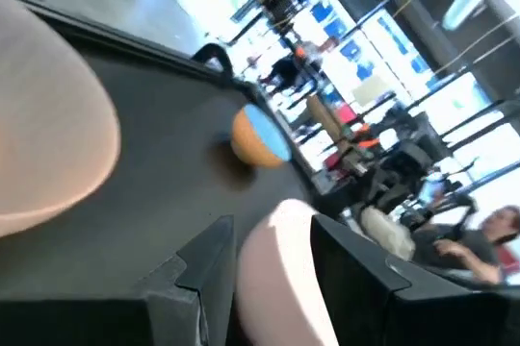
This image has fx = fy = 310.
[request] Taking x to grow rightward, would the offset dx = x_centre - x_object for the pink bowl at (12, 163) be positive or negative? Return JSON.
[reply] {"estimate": "positive"}
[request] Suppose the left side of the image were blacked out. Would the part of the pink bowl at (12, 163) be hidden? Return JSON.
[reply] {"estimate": "yes"}
